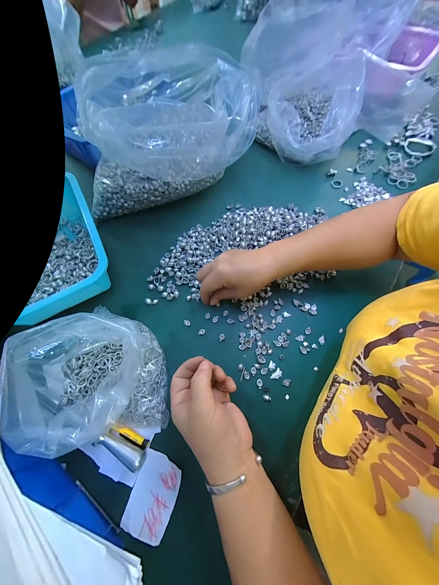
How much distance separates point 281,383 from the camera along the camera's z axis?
0.922 feet

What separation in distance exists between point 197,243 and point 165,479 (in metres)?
0.35

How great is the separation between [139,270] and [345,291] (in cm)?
35.7

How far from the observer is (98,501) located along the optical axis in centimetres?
23.9

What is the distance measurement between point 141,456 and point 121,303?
0.707 feet

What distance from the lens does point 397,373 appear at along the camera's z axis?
15.2 centimetres

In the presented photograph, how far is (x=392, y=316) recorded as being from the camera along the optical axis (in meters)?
0.19

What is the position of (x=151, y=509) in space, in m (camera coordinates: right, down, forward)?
(-0.078, 0.249, 0.232)

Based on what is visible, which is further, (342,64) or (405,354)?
(342,64)

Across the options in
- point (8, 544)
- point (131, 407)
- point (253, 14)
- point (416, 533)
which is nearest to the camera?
point (416, 533)

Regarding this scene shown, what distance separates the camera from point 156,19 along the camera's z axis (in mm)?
768

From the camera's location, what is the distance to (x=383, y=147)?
0.45 metres

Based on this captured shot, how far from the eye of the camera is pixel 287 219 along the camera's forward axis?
372 millimetres

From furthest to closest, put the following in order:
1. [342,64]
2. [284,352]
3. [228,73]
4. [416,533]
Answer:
[342,64], [228,73], [284,352], [416,533]

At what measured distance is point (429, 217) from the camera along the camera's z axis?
0.21 metres

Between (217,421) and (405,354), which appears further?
(217,421)

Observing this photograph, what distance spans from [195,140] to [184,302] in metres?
0.29

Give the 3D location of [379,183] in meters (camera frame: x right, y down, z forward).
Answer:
(0.327, -0.224, 0.415)

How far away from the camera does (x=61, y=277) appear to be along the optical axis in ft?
1.15

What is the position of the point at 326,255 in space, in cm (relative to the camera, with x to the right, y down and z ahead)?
(14.5, -5.0, 27.3)

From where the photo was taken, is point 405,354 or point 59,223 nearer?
point 405,354

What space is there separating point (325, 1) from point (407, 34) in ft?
0.88

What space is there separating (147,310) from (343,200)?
435 millimetres
